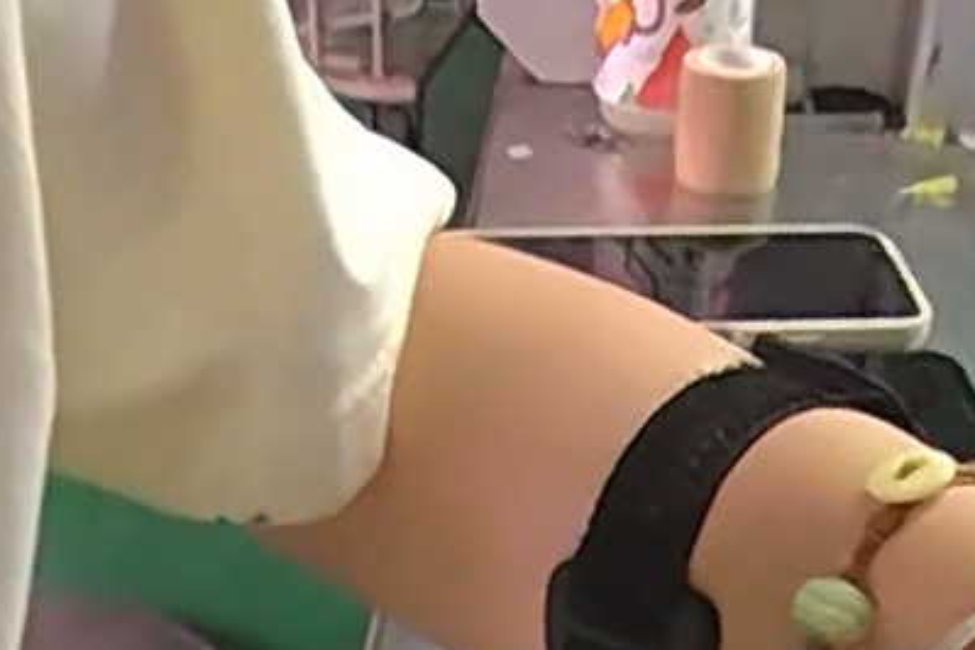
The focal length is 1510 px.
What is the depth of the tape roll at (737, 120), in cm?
62.0
